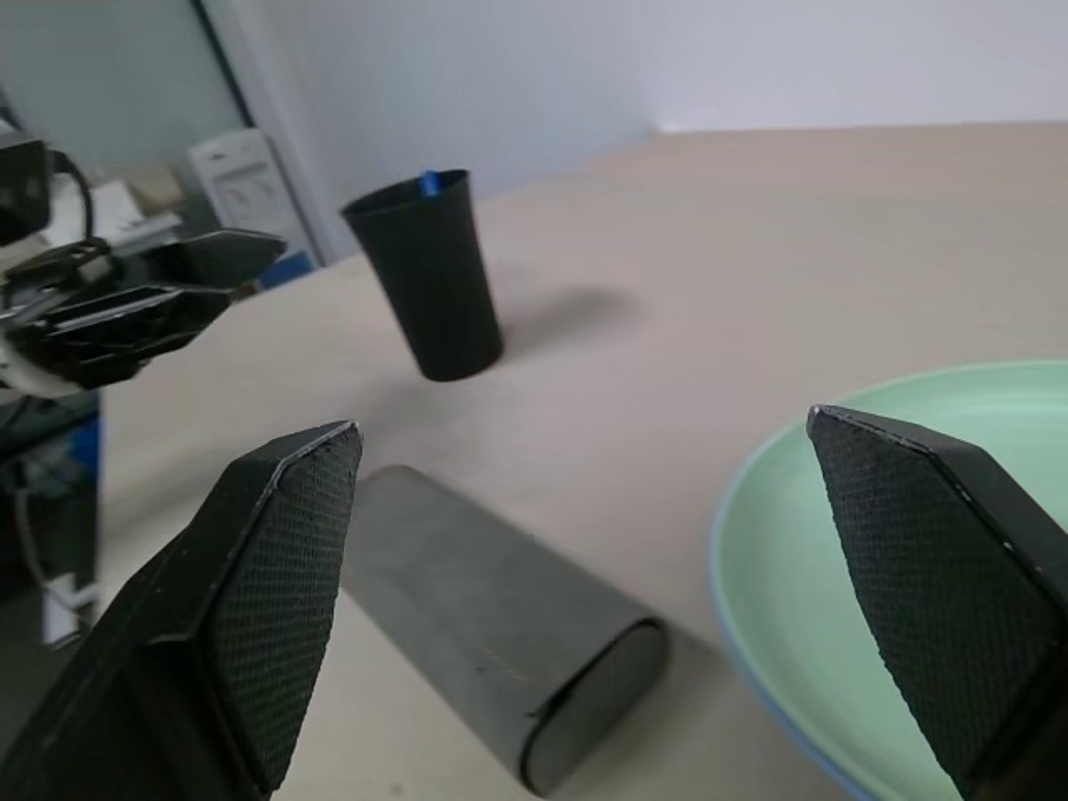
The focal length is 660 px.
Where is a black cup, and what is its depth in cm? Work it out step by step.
Pixel: (451, 317)
Edges: (402, 182), (452, 379)
Apparent size = √((452 - 402)² + (379 - 182)²) = 203 px
True size ≈ 13.9 cm
Depth = focal length × true size / apparent size = 660 × 13.9 / 203 = 45.2 cm
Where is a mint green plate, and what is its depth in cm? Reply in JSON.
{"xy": [795, 626], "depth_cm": 19.8}
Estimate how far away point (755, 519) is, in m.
0.229
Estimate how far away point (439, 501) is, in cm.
26.7
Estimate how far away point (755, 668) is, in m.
0.165
